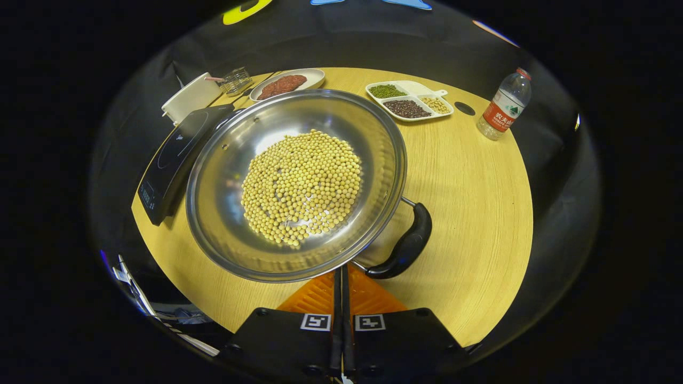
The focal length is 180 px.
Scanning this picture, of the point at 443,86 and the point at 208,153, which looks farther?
the point at 443,86

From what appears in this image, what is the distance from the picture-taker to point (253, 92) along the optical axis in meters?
0.335

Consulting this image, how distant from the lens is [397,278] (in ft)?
0.529

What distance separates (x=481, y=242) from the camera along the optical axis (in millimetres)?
160

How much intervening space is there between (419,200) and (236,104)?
54.6cm

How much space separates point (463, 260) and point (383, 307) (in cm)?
14.6

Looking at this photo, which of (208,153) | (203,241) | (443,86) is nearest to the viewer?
(203,241)

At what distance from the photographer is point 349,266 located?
0.131 meters

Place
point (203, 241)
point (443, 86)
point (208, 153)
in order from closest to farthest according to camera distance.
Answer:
point (203, 241), point (208, 153), point (443, 86)

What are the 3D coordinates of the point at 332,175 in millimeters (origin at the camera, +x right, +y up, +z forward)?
(-12, 28, 201)

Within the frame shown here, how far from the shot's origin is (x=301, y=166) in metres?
0.212

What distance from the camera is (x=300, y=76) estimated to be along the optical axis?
1.153 feet

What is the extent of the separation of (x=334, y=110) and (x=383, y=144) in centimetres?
9.8

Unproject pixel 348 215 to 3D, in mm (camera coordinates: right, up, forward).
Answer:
(6, -24, 181)

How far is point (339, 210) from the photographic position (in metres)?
0.185

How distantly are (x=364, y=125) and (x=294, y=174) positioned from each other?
0.110 m

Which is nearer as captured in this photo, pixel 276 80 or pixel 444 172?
pixel 444 172

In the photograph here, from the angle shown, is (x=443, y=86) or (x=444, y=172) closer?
(x=444, y=172)

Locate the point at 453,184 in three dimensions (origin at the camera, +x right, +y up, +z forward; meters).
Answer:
(0.152, 0.018, 0.200)

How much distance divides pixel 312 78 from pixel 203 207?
1.450 ft

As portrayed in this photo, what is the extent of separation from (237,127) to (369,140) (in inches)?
7.76

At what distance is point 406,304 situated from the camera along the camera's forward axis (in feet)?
0.476

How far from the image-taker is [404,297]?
0.149m
